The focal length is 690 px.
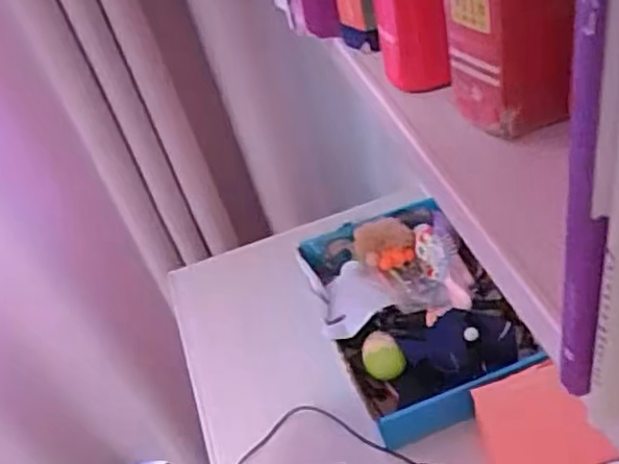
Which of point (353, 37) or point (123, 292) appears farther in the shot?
point (123, 292)

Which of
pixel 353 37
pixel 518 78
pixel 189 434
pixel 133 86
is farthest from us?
pixel 189 434

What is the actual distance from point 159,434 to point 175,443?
0.041 m

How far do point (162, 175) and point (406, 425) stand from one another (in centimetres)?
59.3

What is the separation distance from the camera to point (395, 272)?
2.765ft

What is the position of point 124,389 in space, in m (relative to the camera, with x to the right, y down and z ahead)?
(-0.334, 0.293, 1.300)

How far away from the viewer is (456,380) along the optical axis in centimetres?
71.0

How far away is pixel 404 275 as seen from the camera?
0.838 meters

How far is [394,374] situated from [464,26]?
0.579 metres

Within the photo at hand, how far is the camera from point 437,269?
2.691 ft

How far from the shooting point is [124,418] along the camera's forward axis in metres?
1.327

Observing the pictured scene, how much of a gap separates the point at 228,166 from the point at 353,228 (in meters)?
0.487

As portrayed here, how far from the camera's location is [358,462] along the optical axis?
27.86 inches

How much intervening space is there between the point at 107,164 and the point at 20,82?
147mm

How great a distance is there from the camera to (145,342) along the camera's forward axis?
125.7 cm

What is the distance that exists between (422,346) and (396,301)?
0.264 feet

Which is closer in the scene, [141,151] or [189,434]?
[141,151]

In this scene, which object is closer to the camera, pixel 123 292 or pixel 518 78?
pixel 518 78

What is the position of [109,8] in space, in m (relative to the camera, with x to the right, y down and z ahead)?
(-0.249, -0.281, 0.983)

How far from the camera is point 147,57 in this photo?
103.3 centimetres

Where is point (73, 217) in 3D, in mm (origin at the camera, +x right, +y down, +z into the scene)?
(-356, -16, 1141)

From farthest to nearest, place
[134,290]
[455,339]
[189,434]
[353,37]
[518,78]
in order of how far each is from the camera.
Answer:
[189,434] > [134,290] > [455,339] > [353,37] > [518,78]

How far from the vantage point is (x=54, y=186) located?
1115mm
